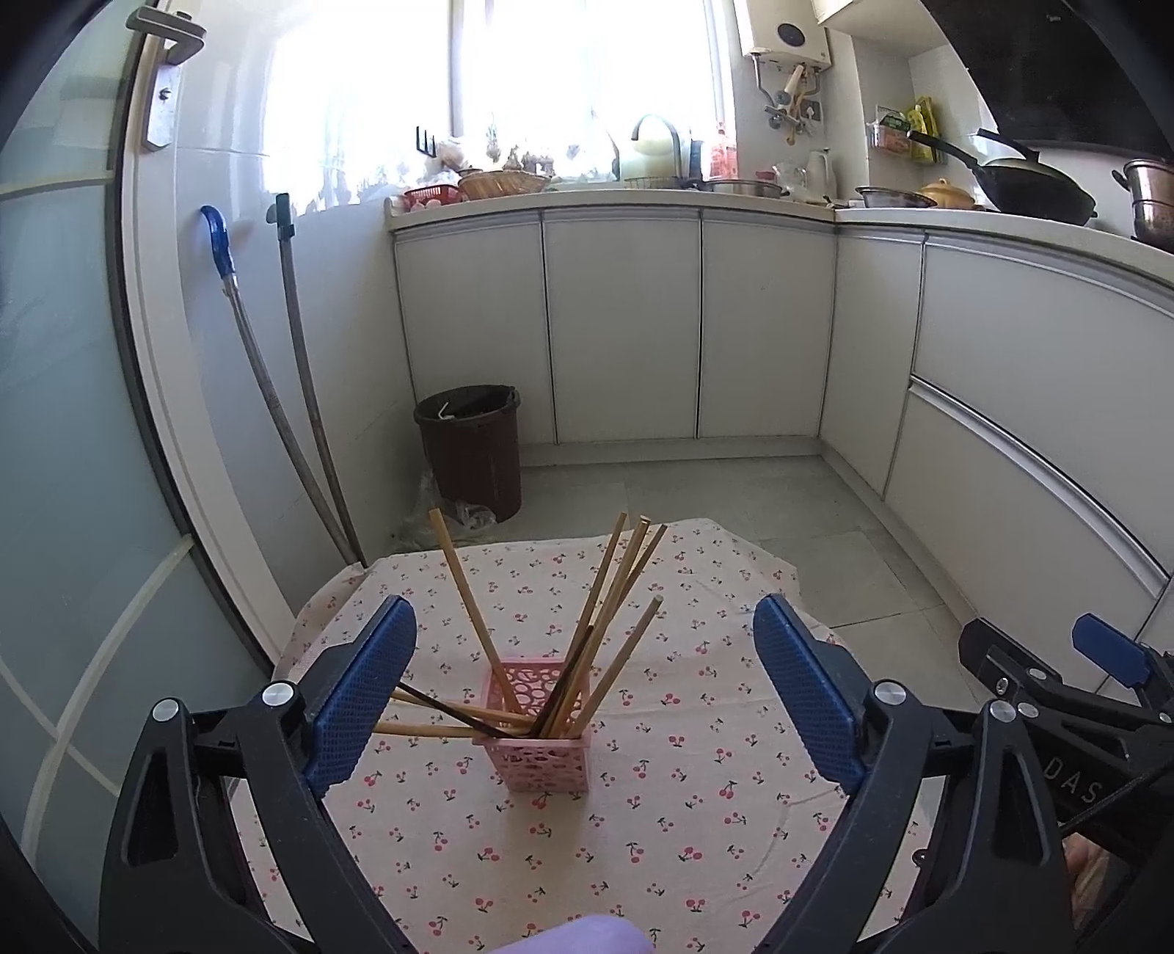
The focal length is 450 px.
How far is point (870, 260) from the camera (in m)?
0.869
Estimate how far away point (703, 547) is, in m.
0.574
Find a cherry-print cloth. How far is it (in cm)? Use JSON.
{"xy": [706, 813], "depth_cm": 27.8}
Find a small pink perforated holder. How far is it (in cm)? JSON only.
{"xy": [527, 763], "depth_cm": 27.7}
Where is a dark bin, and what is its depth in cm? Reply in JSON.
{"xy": [467, 425], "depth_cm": 96.4}
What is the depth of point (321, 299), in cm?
72.8
